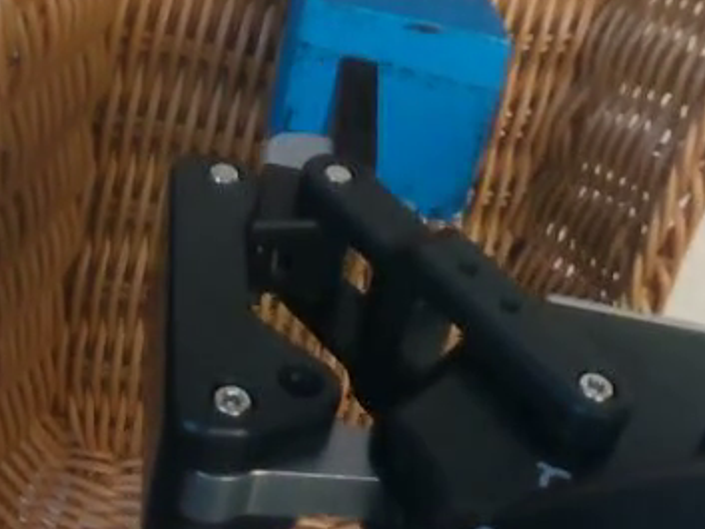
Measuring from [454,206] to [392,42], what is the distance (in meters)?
0.04

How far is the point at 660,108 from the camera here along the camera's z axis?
319 millimetres

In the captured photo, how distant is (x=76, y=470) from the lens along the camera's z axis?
394 millimetres

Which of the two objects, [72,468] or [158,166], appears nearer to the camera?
[158,166]

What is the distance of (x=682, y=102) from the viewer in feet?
1.02

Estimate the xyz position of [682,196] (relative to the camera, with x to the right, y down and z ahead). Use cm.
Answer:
(8.6, -1.8, 31.4)

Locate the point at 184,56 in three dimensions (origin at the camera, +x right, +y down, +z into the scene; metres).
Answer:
(-0.046, -0.057, 0.343)

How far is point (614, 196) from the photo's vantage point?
0.33 m

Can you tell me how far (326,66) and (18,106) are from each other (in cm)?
7.8

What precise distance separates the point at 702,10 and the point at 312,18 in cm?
10.2

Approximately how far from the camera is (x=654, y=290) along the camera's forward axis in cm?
32.7

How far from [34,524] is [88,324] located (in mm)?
63

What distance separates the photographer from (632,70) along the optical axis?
1.073 ft

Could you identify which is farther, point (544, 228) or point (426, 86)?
point (544, 228)

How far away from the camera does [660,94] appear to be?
1.042ft

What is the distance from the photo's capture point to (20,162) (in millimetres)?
311

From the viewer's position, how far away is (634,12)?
1.082 ft

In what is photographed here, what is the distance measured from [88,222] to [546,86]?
5.51 inches

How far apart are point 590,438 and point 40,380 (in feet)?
0.88

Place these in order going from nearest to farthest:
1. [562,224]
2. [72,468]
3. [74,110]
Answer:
[74,110] < [562,224] < [72,468]

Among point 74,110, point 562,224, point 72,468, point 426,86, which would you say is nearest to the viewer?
point 426,86

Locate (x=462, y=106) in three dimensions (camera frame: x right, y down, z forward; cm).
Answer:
(2.6, -3.8, 29.0)
